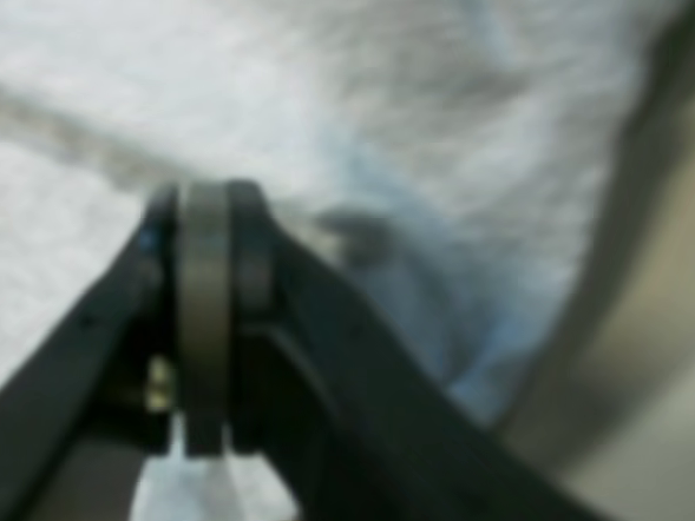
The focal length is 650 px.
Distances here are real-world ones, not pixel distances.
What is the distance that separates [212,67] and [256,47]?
0.011 metres

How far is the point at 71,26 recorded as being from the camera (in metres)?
0.147

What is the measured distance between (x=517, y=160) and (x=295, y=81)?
0.054 meters

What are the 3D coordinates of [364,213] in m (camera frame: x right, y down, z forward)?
(0.003, -0.010, 0.148)

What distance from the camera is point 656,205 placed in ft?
0.561

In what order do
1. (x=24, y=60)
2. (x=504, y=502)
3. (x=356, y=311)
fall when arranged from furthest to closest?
(x=24, y=60)
(x=356, y=311)
(x=504, y=502)

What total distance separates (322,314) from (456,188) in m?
0.079

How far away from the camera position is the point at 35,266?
0.149 metres

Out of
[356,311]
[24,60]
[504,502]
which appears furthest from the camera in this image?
[24,60]

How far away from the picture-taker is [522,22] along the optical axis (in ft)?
0.519

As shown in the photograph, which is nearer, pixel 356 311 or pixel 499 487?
pixel 499 487

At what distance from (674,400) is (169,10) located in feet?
0.510

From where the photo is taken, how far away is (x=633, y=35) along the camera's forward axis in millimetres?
161

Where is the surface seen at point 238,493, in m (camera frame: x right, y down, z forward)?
(-0.028, 0.060, 0.164)

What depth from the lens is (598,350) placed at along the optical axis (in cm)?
17.4

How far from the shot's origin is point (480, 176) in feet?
0.512

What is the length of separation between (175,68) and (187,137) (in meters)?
0.017

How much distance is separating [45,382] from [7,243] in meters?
0.096

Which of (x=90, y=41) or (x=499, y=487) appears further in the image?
(x=90, y=41)

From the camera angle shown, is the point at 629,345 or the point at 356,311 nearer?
the point at 356,311

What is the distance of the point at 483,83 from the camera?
0.157 meters

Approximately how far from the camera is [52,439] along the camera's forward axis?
60 mm

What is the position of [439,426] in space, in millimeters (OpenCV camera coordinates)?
(9, 17, 69)
